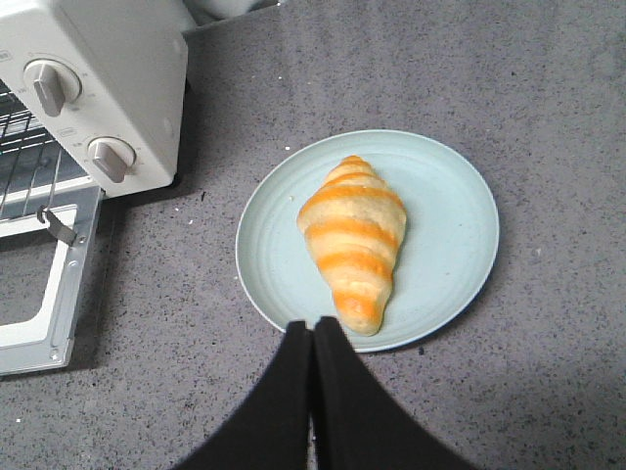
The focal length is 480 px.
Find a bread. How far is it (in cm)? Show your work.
Position in the image: (354, 238)
Opposite edges: (317, 266), (407, 223)
Size in pixels = sqrt((407 - 317)^2 + (266 - 223)^2) = 100 px
True size ≈ 7.6 cm
Depth = focal length * true size / size in pixels = 480 * 7.6 / 100 = 36.5 cm
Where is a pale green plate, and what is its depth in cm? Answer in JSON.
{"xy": [450, 246], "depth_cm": 36.4}
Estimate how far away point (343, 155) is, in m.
0.43
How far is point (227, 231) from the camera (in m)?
0.43
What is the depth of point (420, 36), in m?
0.52
